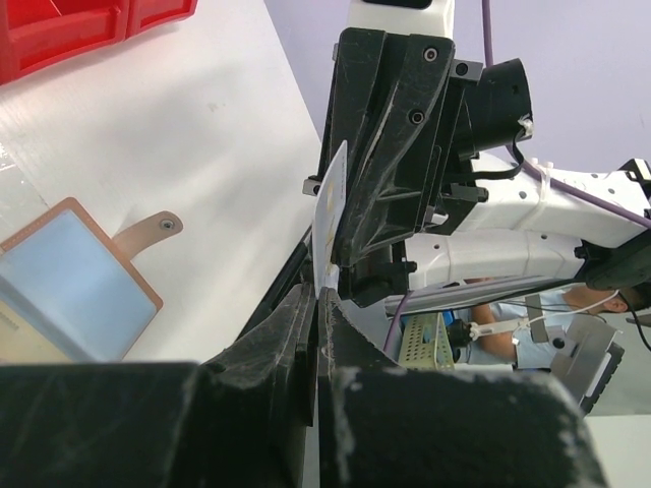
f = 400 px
**From fingertips to the white card, what's the distance?
(a) 9 cm
(b) 16 cm
(c) 3 cm
(d) 5 cm**
c

